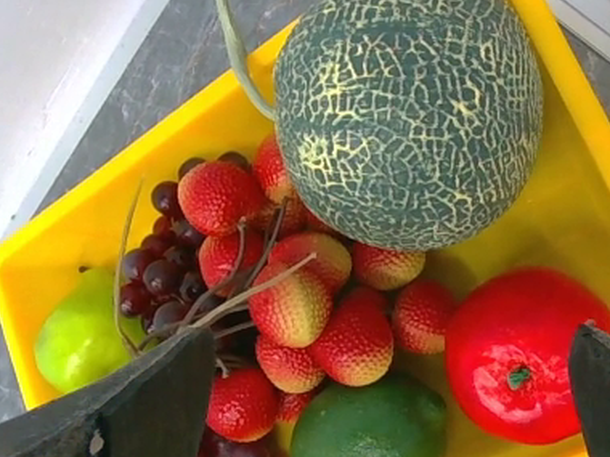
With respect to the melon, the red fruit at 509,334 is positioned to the right in the frame.
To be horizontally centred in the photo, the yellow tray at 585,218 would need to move left.
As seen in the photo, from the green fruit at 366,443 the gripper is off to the right.
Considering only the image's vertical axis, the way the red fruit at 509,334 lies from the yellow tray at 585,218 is down.
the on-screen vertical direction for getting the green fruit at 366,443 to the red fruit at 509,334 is up
